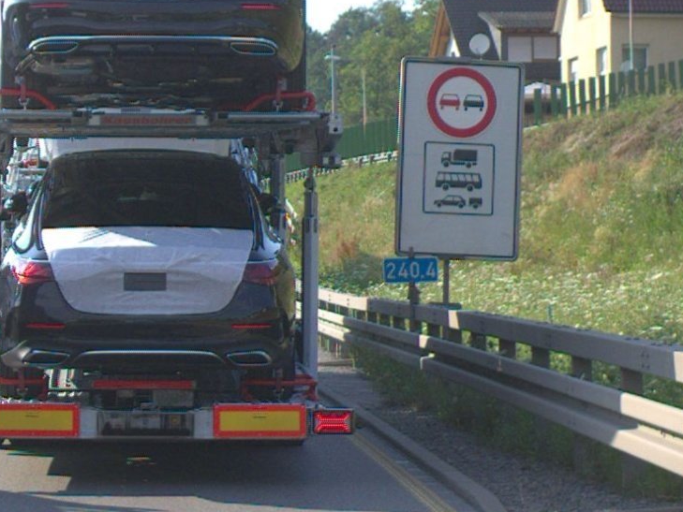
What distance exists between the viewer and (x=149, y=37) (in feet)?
61.2

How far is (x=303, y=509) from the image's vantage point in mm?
18345

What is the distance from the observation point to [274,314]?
746 inches

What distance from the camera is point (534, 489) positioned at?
63.4 ft

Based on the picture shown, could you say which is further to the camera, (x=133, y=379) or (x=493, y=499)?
(x=133, y=379)

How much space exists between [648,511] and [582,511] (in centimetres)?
48

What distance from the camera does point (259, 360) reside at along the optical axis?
19.0 meters

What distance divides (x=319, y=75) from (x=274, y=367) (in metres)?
1.95

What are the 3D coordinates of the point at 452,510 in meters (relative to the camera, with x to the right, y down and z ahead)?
(0.62, 1.42, 18.04)

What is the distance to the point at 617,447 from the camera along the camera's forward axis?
20.1 m

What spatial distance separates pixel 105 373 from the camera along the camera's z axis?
2133 cm

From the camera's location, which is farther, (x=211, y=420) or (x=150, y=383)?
(x=150, y=383)

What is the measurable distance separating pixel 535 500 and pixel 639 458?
99 cm

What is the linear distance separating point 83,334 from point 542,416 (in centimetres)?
591

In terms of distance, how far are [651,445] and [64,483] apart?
482 centimetres

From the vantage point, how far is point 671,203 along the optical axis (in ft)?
246

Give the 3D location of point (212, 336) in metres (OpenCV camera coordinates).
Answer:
(-0.77, 0.47, 19.04)

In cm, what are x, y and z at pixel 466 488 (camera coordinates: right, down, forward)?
(76, 140, 1961)

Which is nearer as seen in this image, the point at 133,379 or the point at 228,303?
the point at 228,303

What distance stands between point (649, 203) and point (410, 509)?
195 ft

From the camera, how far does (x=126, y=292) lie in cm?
1892
